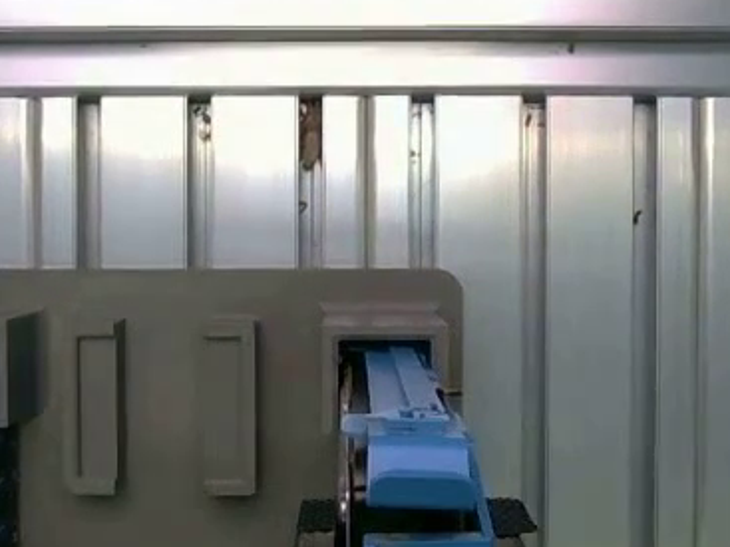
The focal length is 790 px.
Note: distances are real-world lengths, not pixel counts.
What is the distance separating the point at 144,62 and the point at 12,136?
0.178 ft

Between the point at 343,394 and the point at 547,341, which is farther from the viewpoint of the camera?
the point at 547,341

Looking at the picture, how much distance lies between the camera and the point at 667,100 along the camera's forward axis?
0.280 m

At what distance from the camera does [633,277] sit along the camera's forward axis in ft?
0.939

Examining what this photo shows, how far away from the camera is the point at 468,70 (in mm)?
279

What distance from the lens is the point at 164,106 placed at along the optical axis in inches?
10.99

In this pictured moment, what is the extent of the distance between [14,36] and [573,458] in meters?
0.252

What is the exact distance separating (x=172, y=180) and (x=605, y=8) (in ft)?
0.545

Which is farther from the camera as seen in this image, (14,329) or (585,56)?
(585,56)

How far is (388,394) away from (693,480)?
0.528 ft

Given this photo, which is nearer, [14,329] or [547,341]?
[14,329]

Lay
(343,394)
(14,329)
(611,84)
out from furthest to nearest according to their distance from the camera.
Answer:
(611,84)
(14,329)
(343,394)

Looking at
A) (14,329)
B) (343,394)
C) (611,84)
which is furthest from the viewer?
(611,84)

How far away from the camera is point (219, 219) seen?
281mm

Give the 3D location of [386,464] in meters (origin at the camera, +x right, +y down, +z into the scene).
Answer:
(0.004, 0.031, 0.132)

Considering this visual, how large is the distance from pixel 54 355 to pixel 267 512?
9.1 centimetres

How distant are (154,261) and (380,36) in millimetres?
114

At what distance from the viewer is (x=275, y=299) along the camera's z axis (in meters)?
0.274

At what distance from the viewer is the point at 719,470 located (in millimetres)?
287

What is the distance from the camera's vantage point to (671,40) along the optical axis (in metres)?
0.278

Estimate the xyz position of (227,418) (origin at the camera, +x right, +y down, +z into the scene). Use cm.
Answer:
(-4.6, 4.9, 26.9)

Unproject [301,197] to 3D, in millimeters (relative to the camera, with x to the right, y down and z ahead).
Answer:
(-23, -27, 284)

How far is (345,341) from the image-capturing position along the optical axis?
0.243 metres
